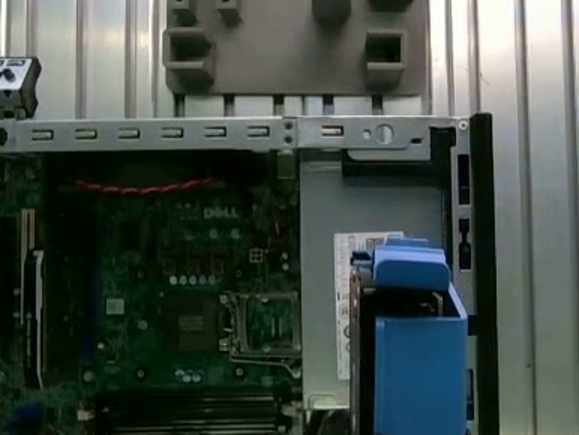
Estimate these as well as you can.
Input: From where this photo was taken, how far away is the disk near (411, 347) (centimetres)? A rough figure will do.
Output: 13 centimetres
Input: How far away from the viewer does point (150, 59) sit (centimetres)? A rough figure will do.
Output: 49 centimetres
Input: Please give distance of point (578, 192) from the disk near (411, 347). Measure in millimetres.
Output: 390 millimetres
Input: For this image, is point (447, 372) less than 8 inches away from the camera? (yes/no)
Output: yes
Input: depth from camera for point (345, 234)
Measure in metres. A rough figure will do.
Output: 0.32 metres
